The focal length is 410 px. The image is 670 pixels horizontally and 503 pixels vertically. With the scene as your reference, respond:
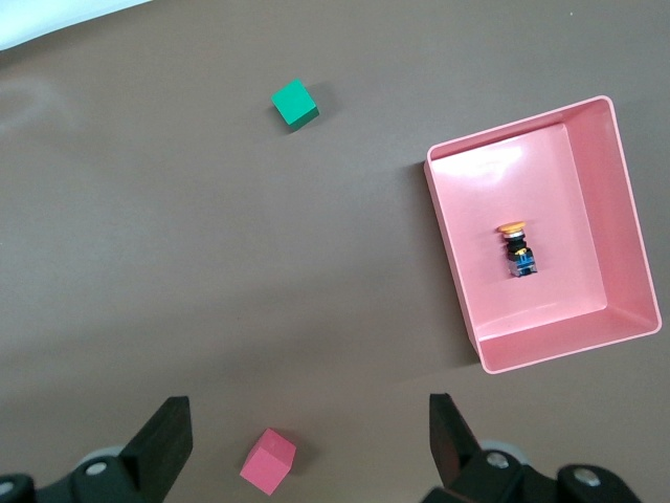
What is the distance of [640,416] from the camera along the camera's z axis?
0.649 m

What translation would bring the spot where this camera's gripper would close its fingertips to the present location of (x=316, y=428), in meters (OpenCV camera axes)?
(-0.025, 0.237, 0.521)

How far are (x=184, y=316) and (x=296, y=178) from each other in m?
0.297

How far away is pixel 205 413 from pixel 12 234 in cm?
44.5

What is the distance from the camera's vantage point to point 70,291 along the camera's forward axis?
0.681 meters

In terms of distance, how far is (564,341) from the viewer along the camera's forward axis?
0.578m

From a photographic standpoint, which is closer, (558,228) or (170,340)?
(558,228)

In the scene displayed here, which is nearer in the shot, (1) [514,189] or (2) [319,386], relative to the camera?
(1) [514,189]

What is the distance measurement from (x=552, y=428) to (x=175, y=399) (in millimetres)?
695

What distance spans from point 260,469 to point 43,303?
46.2 cm

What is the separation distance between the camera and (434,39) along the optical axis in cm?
60.3

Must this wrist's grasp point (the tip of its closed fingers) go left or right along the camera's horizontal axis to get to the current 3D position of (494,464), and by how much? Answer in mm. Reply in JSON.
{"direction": "right", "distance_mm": 50}

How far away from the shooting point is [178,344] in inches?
26.83

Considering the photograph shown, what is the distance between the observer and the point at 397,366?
66.4cm

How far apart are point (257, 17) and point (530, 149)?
463 mm

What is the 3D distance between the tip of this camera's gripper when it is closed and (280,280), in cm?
50.3

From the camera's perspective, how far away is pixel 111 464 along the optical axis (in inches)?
4.15

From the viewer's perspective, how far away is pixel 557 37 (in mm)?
593

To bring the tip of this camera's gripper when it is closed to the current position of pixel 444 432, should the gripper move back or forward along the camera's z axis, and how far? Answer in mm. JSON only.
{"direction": "back", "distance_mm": 38}

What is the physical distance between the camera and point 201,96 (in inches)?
24.92

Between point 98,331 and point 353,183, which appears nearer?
point 353,183

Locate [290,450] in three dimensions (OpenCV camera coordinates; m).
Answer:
(-0.079, 0.328, 0.672)

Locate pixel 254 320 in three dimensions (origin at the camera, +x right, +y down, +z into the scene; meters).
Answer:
(-0.136, 0.110, 0.669)

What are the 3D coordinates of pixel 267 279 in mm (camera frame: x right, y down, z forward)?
(-114, 42, 660)

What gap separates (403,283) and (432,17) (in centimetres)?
40.5
